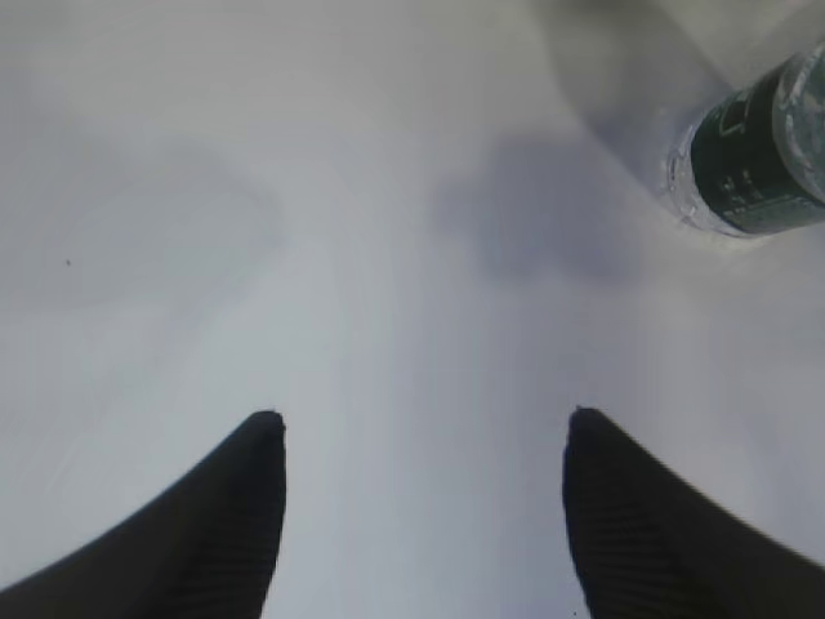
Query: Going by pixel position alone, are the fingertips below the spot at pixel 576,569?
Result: No.
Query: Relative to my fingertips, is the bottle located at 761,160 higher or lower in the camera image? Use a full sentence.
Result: The bottle located at 761,160 is higher in the camera image.
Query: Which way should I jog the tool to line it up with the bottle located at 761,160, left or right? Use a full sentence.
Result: Compared with the jaws, the bottle located at 761,160 is off to the right.
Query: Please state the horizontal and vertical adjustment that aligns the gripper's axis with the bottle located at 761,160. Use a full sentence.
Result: The sideways and vertical offset from the gripper's axis to the bottle located at 761,160 is 113 millimetres right and 36 millimetres up.
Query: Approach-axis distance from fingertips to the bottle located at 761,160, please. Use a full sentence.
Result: The bottle located at 761,160 lies ahead of the gripper tips, along the gripper axis, by 115 millimetres.
